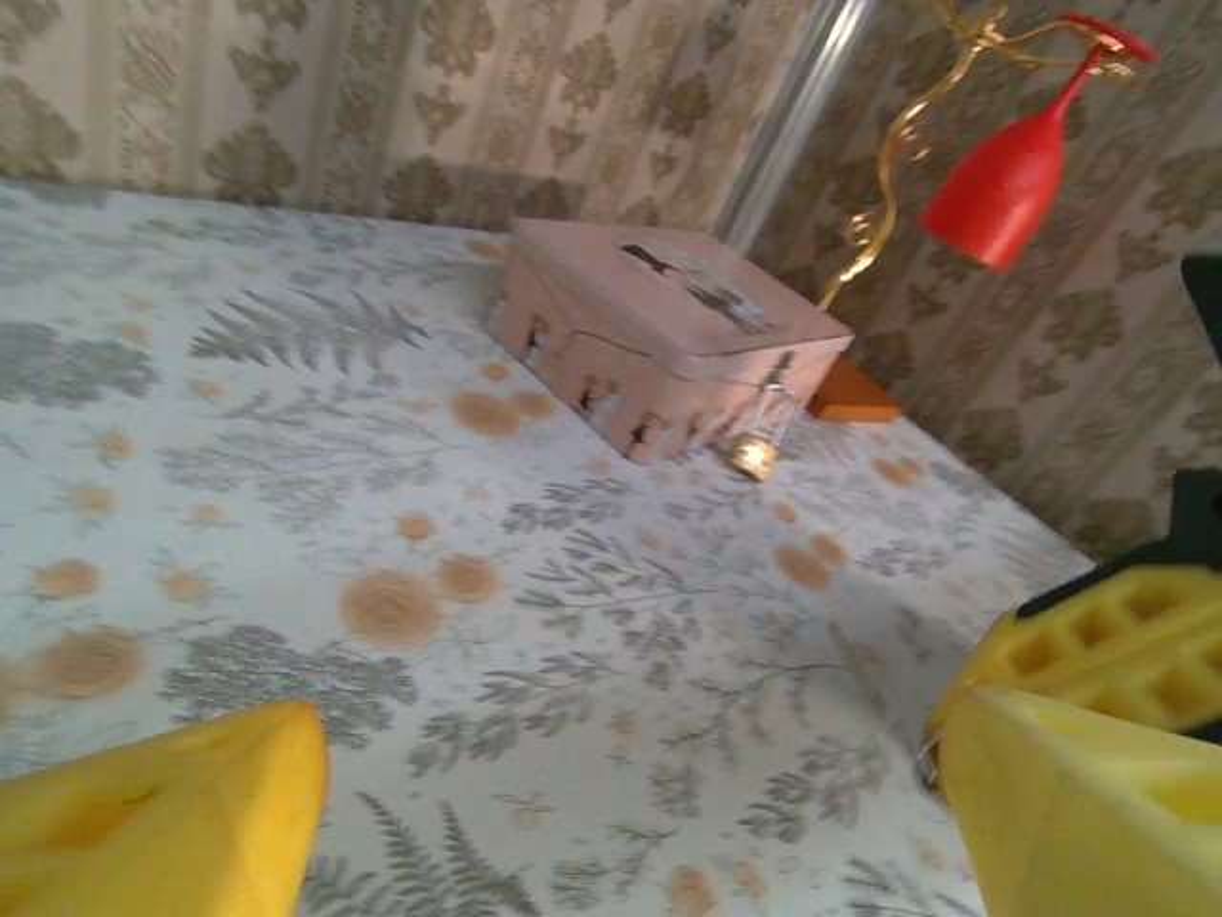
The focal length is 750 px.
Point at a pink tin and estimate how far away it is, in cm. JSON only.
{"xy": [650, 344], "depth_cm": 45.3}
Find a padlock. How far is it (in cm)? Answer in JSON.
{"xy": [757, 444], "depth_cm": 52.6}
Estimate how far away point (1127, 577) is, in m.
0.152
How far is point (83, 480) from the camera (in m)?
0.306
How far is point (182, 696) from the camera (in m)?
0.252
